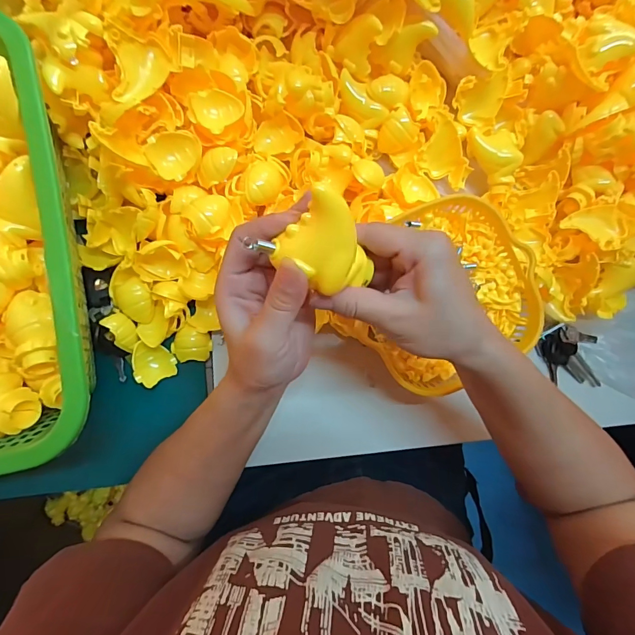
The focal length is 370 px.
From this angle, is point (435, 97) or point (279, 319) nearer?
point (279, 319)

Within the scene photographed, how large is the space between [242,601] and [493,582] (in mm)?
166

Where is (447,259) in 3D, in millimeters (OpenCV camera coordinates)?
(80, -36, 230)

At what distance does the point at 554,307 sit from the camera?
1.387 feet

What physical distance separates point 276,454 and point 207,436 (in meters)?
0.114

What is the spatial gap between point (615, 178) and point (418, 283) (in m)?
0.316

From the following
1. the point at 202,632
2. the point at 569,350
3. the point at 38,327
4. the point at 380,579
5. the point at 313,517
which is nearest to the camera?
the point at 202,632

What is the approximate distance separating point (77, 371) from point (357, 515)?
25.3cm

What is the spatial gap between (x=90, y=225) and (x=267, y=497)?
0.369m

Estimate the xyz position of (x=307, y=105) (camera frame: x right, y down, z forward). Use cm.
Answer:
(-1.0, -20.2, 35.7)

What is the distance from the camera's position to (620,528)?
25.8cm

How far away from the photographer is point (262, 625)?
0.719 ft

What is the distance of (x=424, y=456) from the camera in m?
0.547

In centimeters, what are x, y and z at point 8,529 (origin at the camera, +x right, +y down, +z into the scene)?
(-74.7, 51.3, 90.4)

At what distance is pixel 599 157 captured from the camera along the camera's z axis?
384 millimetres

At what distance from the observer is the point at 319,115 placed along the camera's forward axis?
0.363m

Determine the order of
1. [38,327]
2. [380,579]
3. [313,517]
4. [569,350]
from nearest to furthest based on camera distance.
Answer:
1. [380,579]
2. [38,327]
3. [313,517]
4. [569,350]

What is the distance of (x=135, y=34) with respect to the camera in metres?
0.310

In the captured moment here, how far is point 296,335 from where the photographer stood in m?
0.253

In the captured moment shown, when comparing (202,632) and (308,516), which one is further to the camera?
(308,516)

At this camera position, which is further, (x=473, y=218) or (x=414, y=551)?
(x=473, y=218)

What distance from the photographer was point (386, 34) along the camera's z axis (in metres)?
0.350

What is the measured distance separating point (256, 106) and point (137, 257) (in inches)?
7.27
